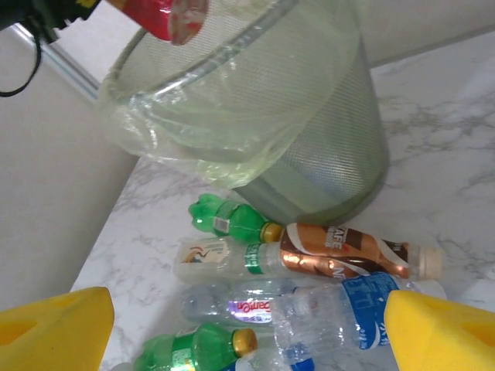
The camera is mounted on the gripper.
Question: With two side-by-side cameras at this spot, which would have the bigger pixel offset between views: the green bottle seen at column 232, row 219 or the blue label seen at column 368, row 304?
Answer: the blue label

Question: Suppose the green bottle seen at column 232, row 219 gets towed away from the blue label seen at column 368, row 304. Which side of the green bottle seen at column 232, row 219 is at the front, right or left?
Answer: left

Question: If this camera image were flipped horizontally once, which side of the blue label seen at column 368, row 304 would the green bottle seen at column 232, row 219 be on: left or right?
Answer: right

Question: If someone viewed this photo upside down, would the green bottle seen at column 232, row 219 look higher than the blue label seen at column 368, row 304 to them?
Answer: no

